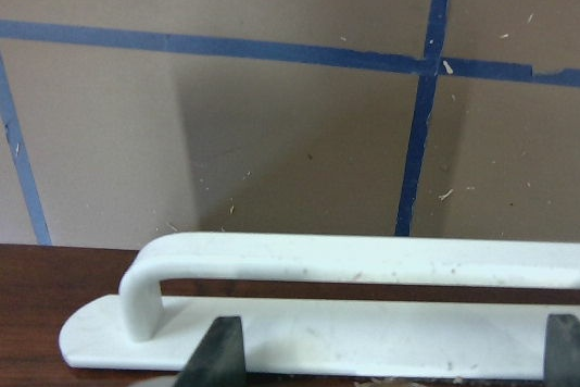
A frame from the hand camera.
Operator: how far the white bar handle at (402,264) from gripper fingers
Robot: 1.0 inches
